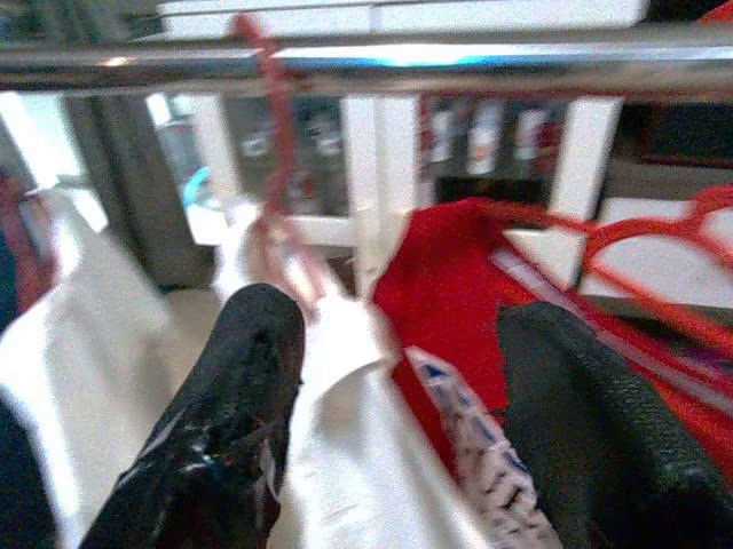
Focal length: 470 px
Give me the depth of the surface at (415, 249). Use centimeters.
28.9 cm

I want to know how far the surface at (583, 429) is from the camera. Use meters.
0.071 m

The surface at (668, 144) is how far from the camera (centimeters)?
80.2 cm

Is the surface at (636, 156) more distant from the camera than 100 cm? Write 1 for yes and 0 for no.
0

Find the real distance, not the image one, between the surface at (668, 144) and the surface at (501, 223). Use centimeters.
72.8 cm

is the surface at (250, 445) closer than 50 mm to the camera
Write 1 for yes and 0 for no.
0

